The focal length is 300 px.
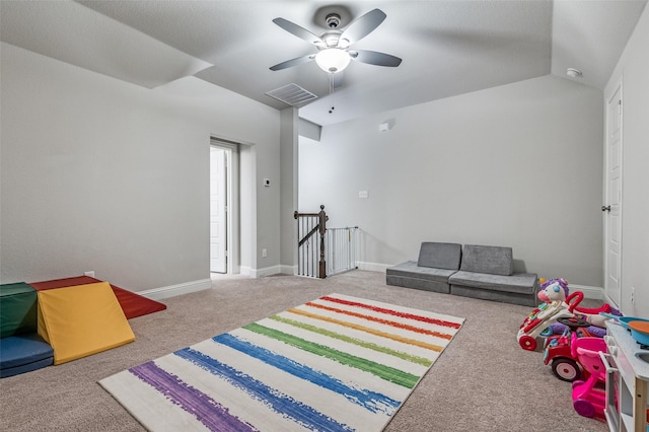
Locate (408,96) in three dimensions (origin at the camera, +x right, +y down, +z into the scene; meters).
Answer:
(1.27, -1.80, 4.59)

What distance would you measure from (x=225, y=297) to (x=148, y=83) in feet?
8.62

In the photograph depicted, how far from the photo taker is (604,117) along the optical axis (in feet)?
11.6

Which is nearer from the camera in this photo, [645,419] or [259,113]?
[645,419]

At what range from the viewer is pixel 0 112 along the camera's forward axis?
2.53 meters

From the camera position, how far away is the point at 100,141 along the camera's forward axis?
3133 mm

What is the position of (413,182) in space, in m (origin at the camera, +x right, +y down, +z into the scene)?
(1.46, -0.56, 5.01)

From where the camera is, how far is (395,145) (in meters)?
5.18

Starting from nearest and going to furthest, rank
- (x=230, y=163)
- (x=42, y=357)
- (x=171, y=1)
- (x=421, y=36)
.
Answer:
(x=42, y=357) → (x=171, y=1) → (x=421, y=36) → (x=230, y=163)

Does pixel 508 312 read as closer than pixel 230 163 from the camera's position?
Yes

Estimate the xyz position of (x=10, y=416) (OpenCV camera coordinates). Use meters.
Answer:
(-1.59, 1.01, 1.53)

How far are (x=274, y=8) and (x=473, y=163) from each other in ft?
11.1

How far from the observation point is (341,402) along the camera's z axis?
1.64 m

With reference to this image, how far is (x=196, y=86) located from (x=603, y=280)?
5540 millimetres

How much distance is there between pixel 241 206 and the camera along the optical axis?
503 centimetres

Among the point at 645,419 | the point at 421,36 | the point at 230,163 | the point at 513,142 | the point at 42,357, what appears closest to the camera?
the point at 645,419

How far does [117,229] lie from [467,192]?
15.0 feet

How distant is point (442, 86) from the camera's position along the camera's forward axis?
423cm

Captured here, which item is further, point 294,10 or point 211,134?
point 211,134

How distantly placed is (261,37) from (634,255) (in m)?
3.71

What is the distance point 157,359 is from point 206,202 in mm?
2383

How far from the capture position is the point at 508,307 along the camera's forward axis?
3.32 meters

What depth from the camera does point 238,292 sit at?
3949 millimetres
